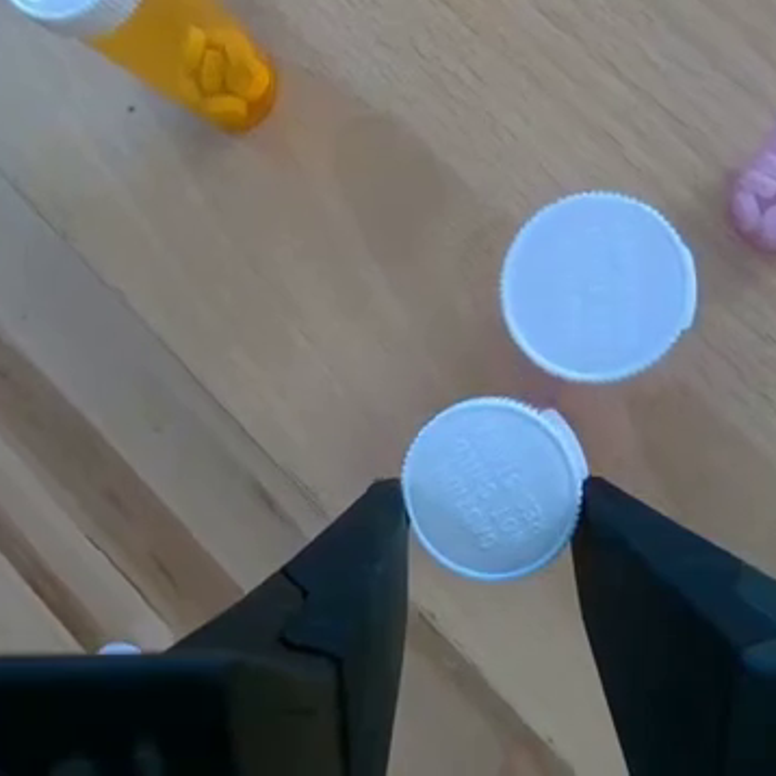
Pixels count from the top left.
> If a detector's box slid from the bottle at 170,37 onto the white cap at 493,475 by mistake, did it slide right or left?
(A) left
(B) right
(B)
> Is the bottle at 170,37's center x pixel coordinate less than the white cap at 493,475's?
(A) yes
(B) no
(A)
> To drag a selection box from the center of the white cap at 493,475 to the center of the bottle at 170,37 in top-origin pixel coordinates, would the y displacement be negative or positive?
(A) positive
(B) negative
(B)
